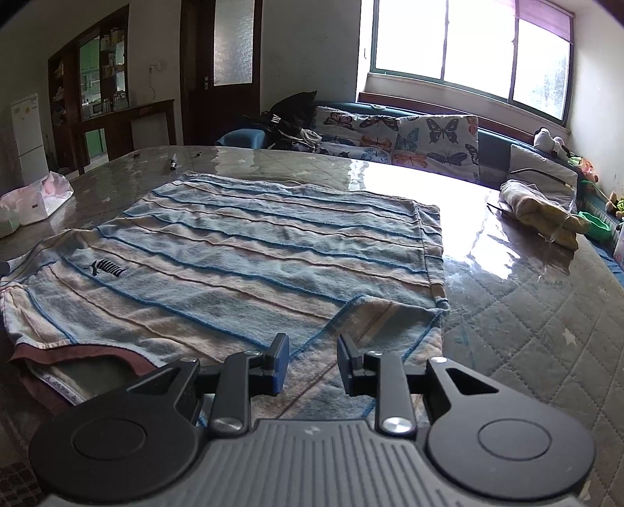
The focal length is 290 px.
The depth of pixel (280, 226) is 33 cm.
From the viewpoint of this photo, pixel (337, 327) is 20 cm away.
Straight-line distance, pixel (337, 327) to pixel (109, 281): 22 cm.
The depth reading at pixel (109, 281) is 23 cm.
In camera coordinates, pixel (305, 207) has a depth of 38 cm.
